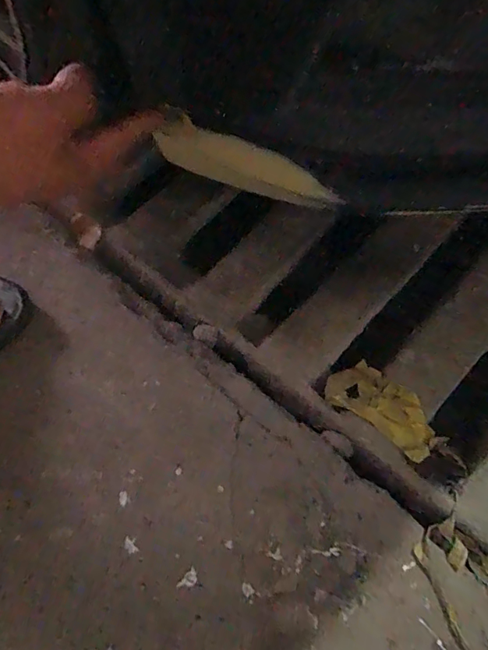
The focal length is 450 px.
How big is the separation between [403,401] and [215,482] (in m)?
0.215

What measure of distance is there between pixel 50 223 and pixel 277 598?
48.1 centimetres

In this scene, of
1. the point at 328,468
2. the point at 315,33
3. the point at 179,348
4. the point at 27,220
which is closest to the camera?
the point at 315,33

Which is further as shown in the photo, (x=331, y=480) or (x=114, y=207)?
(x=114, y=207)

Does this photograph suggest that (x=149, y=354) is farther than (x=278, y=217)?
No

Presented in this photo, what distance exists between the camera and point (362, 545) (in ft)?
1.339

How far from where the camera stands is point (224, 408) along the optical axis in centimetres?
45.7

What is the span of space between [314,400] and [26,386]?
0.291 metres

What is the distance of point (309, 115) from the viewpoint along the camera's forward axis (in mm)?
312

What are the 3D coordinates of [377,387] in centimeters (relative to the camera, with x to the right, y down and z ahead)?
(14.5, 6.8, 48.8)

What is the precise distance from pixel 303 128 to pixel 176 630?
406 millimetres

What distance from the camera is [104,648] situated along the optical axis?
0.360m

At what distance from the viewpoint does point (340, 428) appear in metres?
0.470

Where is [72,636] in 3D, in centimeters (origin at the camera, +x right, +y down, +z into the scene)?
(-13.9, 25.3, 36.5)

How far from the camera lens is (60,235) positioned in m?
0.553

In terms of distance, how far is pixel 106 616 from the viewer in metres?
0.370

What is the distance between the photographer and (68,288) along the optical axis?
0.498m

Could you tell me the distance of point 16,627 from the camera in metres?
0.368

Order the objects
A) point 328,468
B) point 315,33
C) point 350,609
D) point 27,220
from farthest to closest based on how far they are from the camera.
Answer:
point 27,220, point 328,468, point 350,609, point 315,33

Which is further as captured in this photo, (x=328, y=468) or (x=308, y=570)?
(x=328, y=468)

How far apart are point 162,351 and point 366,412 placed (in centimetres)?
22.5

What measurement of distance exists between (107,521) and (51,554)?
0.053m

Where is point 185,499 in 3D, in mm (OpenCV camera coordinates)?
(-53, 160, 412)
